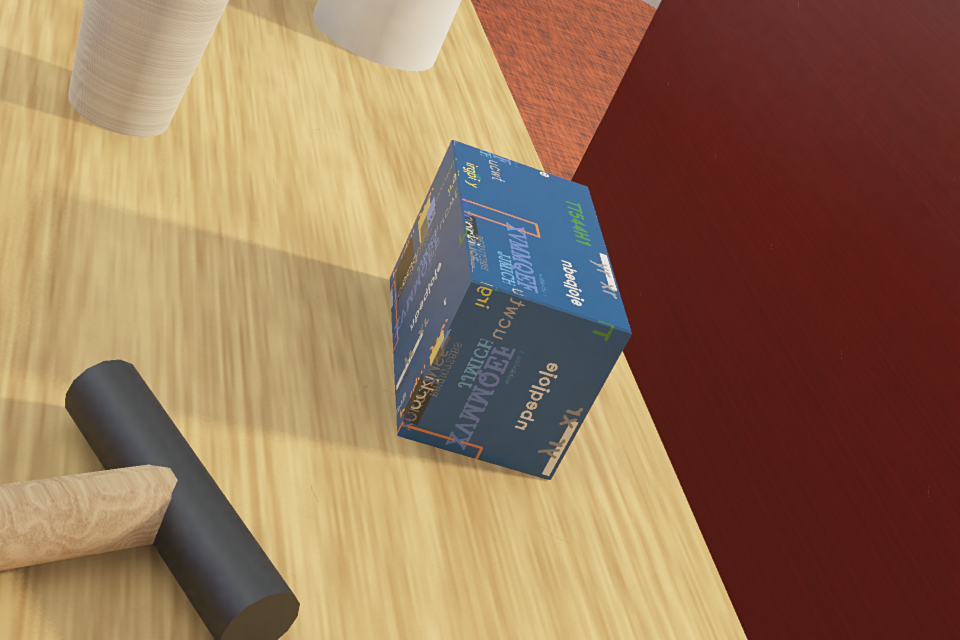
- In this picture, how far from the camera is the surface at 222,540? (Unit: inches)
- roughly 17.4 inches
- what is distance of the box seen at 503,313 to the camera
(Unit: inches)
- roughly 21.4 inches
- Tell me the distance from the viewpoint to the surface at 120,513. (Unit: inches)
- roughly 17.4 inches
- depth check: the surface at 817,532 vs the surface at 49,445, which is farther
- the surface at 817,532
